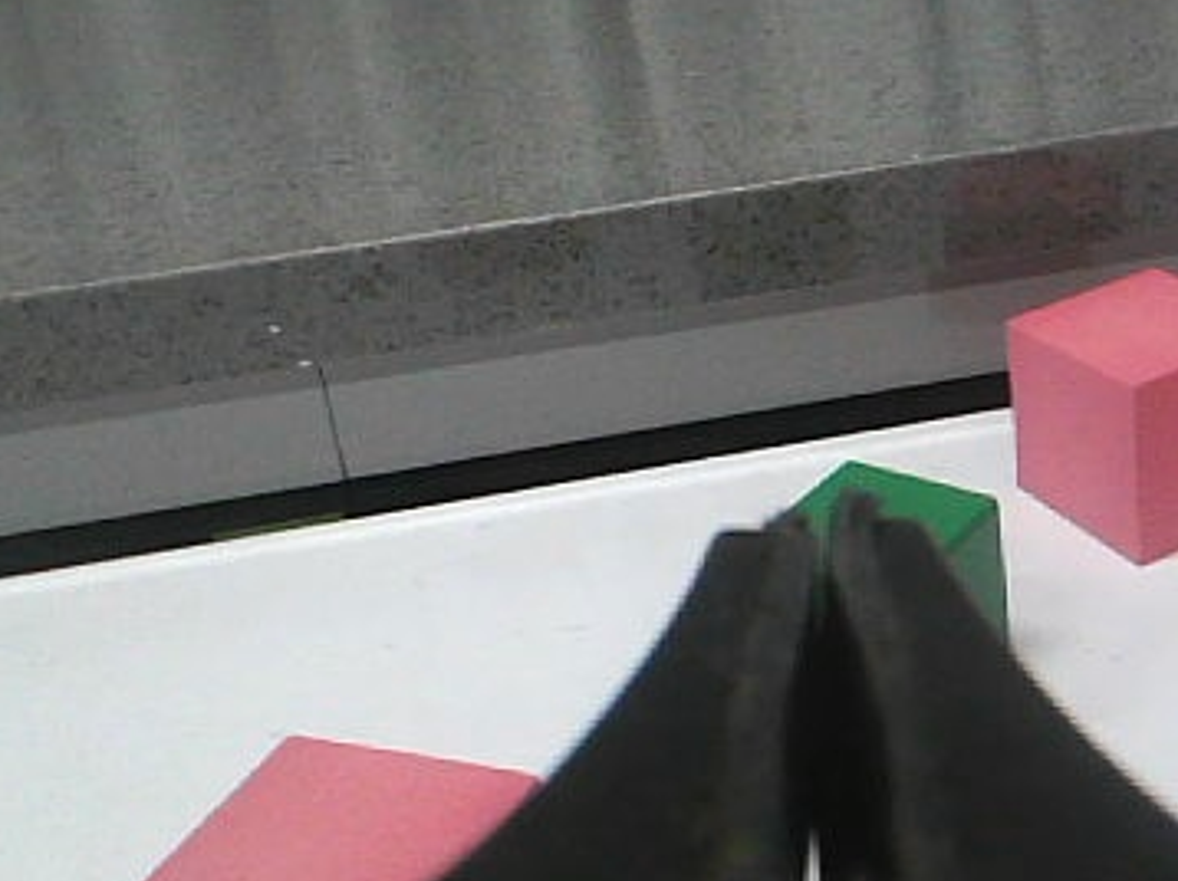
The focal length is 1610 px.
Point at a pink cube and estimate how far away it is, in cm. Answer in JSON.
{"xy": [1153, 386], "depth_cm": 45.1}
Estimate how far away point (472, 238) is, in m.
0.519
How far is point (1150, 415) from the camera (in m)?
0.453
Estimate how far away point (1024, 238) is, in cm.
54.5
